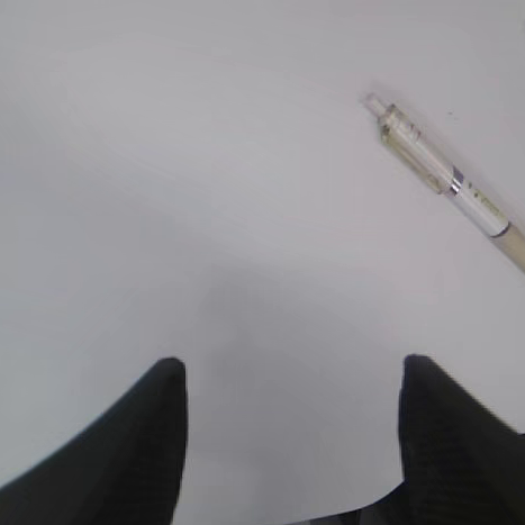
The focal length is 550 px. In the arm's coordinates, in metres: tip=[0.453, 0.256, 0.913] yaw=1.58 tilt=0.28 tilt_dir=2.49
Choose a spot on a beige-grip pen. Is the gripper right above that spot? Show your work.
Beige-grip pen: at (401, 135)
Going straight down, the gripper lands at: (235, 270)
Offset right in the image ≈ 0.079 m
Offset up in the image ≈ 0.065 m
Image right, in the arm's axes = (cos(yaw), sin(yaw)) = (cos(1.58), sin(1.58)) = (-0.009, 1.000)
Image up, in the arm's axes = (-sin(yaw), cos(yaw)) = (-1.000, -0.009)
Move = offset right × image right + offset up × image up = 0.079 × (-0.009, 1.000) + 0.065 × (-1.000, -0.009) = (-0.066, 0.078) m
Target = tip + move = (0.453, 0.256) + (-0.066, 0.078) = (0.387, 0.334) m
Distance to move = √((-0.066)² + 0.078²) = 0.102 m
Lined up (within 0.02 m)? 0.102 ≥ 0.02, so no
